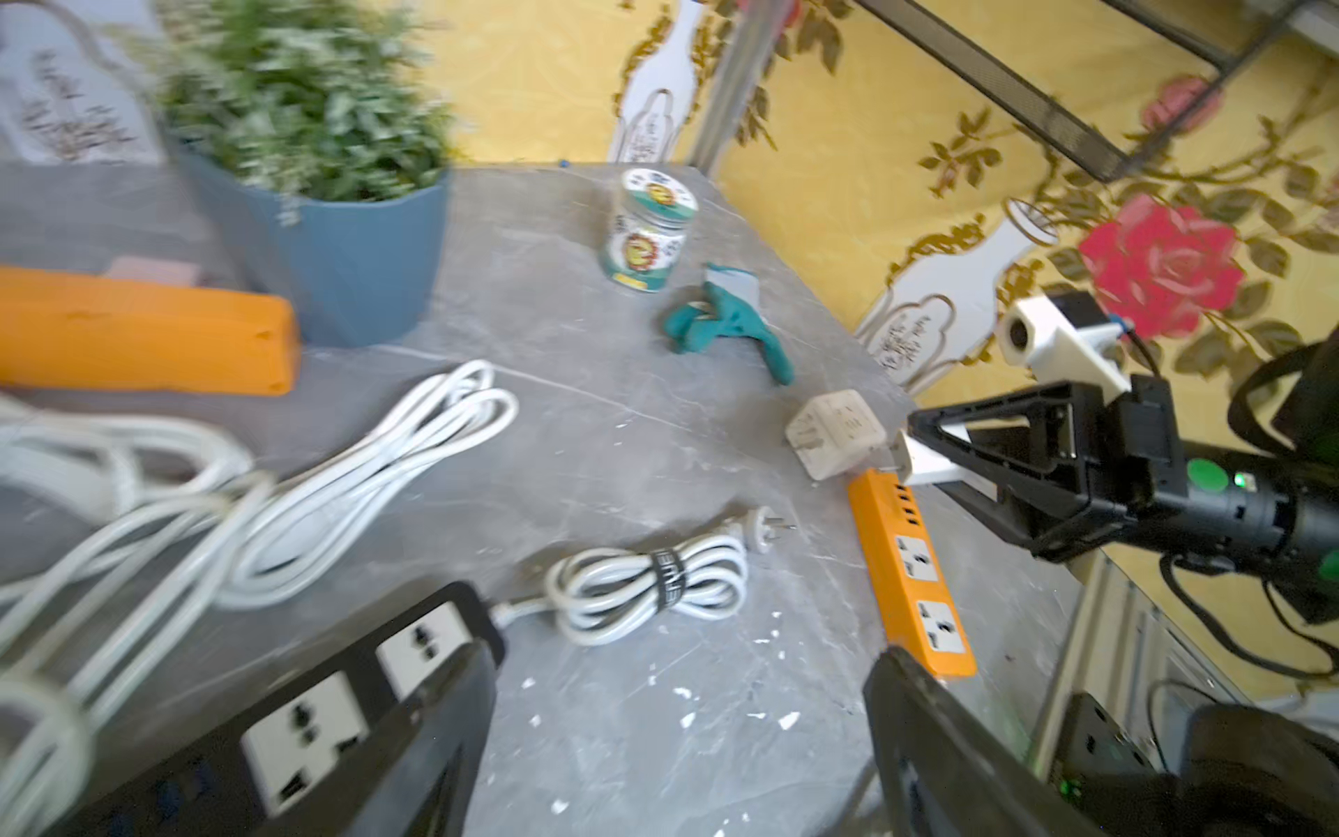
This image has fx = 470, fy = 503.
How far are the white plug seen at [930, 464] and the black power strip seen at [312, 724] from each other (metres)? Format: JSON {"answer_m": 0.304}
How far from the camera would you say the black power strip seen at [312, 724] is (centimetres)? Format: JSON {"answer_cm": 19.6}
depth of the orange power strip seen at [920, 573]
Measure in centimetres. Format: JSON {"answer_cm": 37.5}
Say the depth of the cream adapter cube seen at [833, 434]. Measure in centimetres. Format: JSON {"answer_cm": 40.0}
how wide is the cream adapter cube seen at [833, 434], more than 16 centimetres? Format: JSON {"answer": false}
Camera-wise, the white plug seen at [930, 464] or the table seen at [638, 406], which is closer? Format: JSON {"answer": "white plug"}
